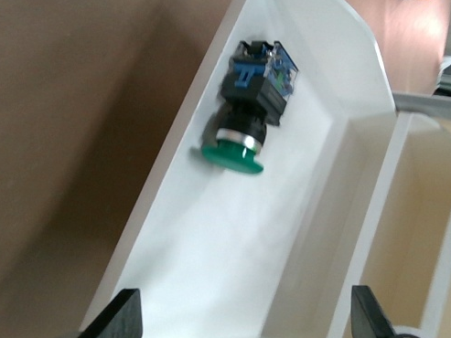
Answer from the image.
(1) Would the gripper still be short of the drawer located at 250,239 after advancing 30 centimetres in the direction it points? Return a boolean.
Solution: False
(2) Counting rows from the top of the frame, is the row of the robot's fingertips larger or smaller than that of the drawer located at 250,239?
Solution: Larger
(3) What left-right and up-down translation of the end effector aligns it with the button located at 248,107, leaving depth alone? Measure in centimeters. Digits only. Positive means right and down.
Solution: [-0.3, -9.0]
